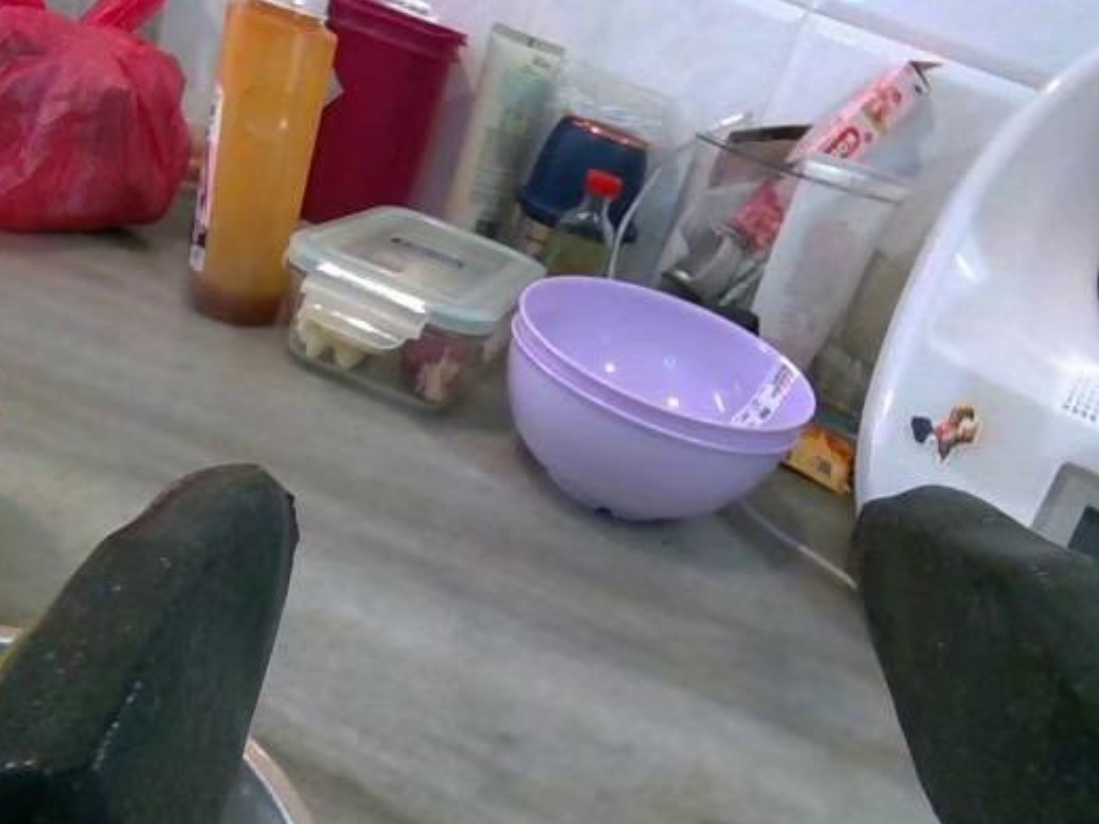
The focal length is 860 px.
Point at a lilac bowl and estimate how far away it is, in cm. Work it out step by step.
Pixel: (626, 467)
Edges: (511, 406), (736, 499)
Size in the image = √((736 − 511)² + (499 − 406)²) = 243 px
Real size ≈ 10.5 cm
Distance = focal length × real size ÷ size in the image = 860 × 10.5 ÷ 243 = 37.2 cm
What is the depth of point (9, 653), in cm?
6.2
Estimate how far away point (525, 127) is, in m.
0.596
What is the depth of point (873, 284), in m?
0.529
